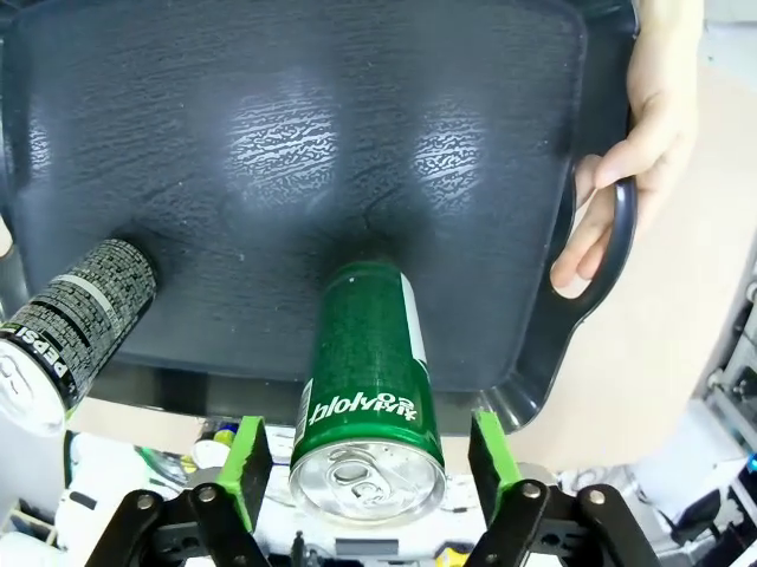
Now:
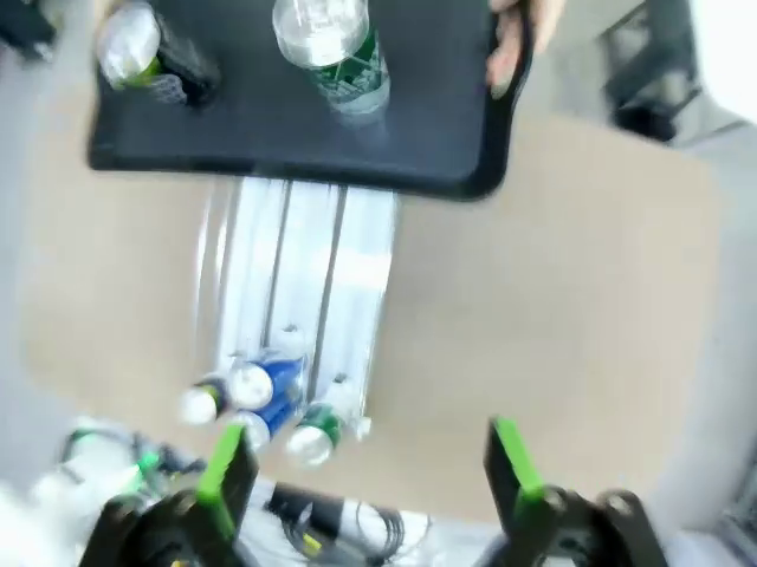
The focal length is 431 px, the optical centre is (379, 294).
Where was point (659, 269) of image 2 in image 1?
[710, 216]
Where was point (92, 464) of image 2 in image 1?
[98, 473]
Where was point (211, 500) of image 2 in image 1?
on the gripper
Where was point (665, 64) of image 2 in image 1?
out of view
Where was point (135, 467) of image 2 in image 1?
[140, 457]
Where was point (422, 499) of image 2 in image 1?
[461, 462]
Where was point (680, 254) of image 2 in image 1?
[731, 198]
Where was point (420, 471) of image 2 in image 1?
[458, 440]
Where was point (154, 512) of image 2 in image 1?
on the gripper
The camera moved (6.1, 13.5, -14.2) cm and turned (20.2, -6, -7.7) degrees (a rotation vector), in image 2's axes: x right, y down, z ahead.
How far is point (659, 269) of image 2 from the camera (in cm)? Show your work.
Same point in image 1: (710, 216)
Lens distortion: too large to triangulate
Estimated depth ≈ 50.7 cm
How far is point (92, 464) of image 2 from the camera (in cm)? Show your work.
Same point in image 1: (98, 473)
Lens distortion: too large to triangulate
Estimated depth ≈ 69.8 cm
